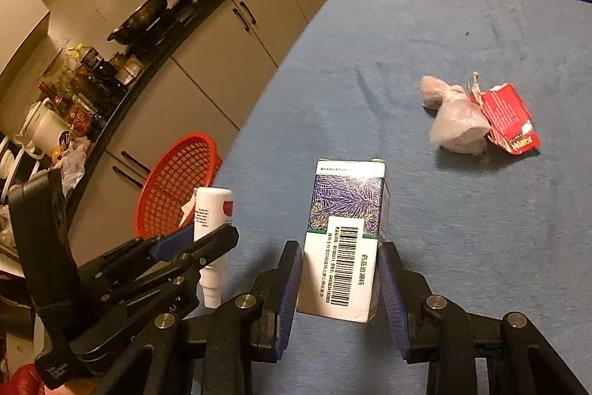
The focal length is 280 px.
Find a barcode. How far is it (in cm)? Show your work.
Pixel: (345, 240)
Endpoints: (339, 305), (348, 226)
Apparent size = √((348 − 339)² + (305 − 226)²) = 80 px
Actual size ≈ 3.6 cm
Distance from the camera = focal length × actual size / apparent size = 280 × 3.6 / 80 = 12.6 cm
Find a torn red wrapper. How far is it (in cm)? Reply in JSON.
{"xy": [508, 117], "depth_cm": 22.6}
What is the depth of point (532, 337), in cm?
5.3
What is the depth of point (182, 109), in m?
0.858
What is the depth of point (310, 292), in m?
0.117
